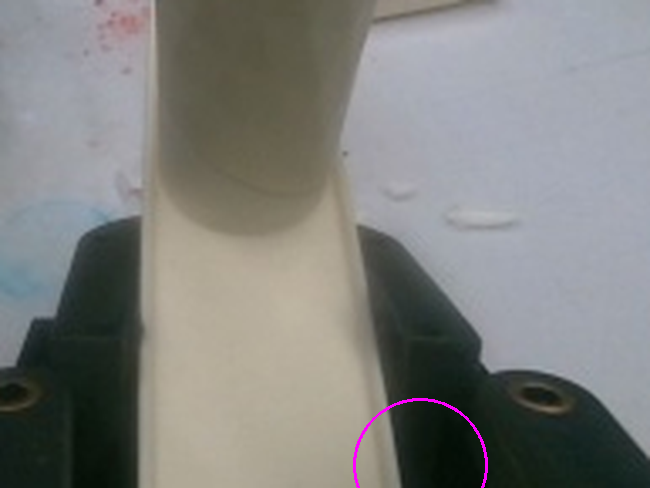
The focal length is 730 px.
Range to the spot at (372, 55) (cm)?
33.2 centimetres
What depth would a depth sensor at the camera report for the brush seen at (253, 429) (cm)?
7.9 centimetres
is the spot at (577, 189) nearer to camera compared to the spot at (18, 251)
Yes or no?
no
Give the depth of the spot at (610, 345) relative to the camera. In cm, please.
25.7 centimetres
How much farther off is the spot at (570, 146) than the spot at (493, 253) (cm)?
4.6 centimetres
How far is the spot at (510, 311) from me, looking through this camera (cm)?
25.8 centimetres
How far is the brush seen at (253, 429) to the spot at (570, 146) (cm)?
26.6 centimetres
